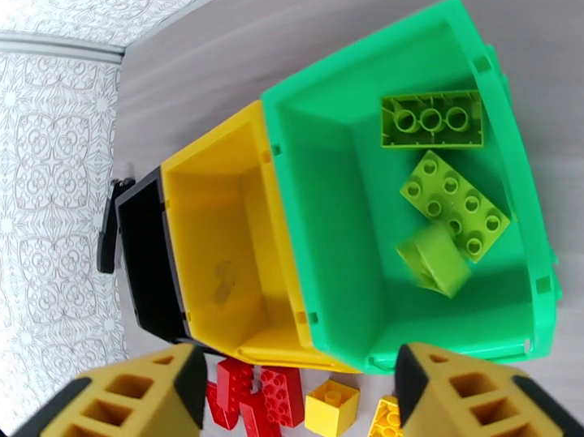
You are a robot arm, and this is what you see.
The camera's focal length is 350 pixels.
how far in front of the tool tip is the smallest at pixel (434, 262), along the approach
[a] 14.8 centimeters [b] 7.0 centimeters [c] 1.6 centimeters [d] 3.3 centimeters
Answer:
[b]
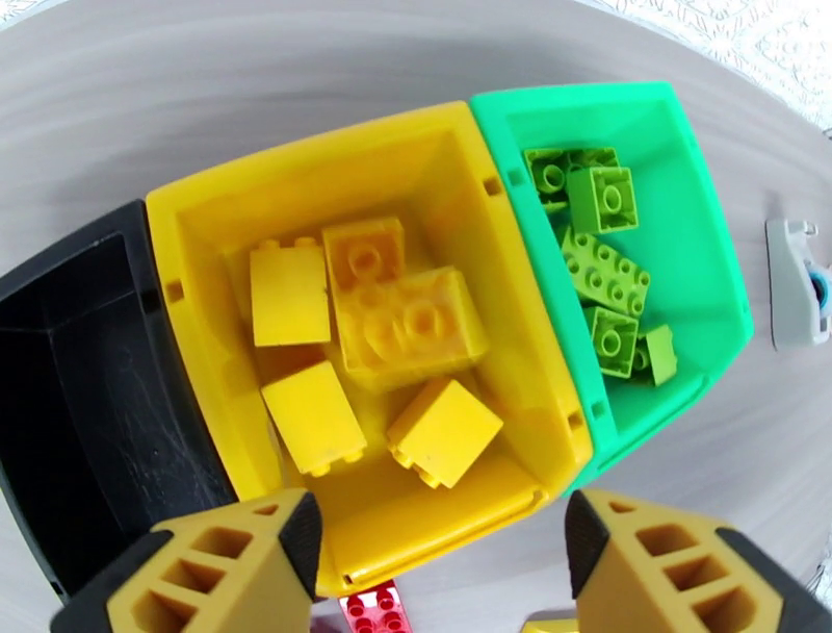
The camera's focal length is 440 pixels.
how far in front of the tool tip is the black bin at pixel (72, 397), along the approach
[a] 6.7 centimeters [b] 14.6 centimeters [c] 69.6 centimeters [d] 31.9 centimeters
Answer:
[a]
